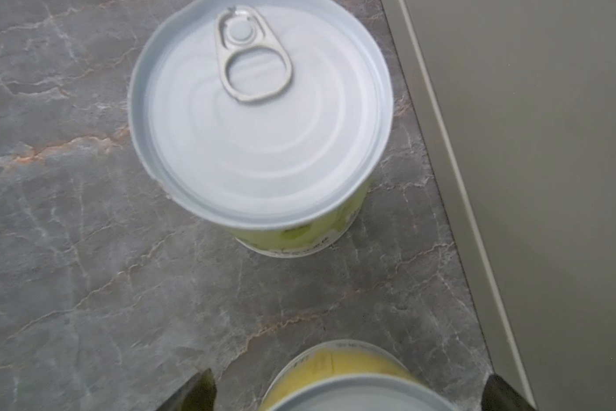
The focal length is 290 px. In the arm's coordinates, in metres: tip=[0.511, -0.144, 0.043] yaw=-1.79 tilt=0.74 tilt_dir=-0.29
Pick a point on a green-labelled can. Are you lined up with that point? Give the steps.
Green-labelled can: pixel (263, 108)
Spot straight below the gripper: (344, 387)
Gap right in the image: about -0.025 m
Gap up in the image: about 0.076 m
Image right, in the arm's axes = (cos(yaw), sin(yaw)) = (cos(-1.79), sin(-1.79)) = (-0.217, -0.976)
Image up, in the arm's axes = (-sin(yaw), cos(yaw)) = (0.976, -0.217)
Move = gap right * image right + gap up * image up = -0.025 * (-0.217, -0.976) + 0.076 * (0.976, -0.217) = (0.080, 0.008) m
New position = tip + move = (0.511, -0.144) + (0.080, 0.008) = (0.591, -0.136) m
Length of the move = sqrt(0.080^2 + 0.008^2) = 0.080 m
Lined up (within 0.02 m)? 0.080 >= 0.02, so no
